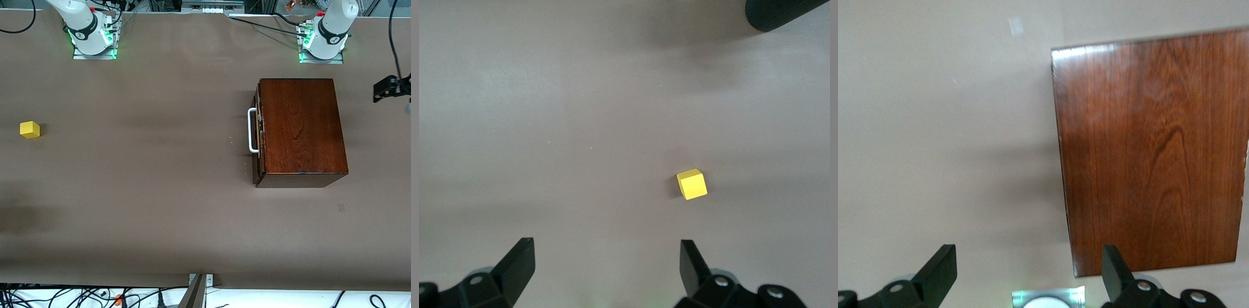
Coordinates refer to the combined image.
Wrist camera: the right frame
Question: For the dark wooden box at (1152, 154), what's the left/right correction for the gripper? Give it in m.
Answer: right: 0.157

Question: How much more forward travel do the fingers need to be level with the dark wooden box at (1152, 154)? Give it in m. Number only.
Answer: 0.183

